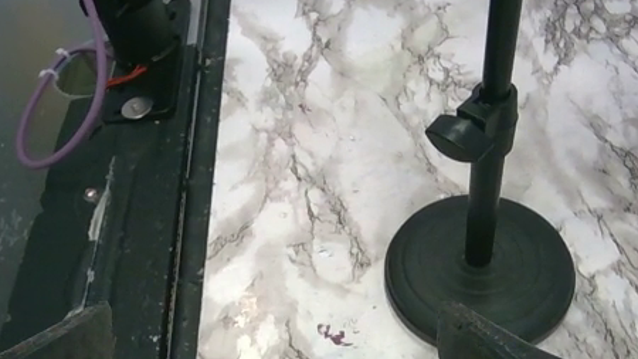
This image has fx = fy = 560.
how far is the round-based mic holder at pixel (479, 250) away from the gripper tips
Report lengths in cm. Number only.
21.4
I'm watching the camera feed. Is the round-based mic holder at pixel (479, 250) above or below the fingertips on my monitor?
above
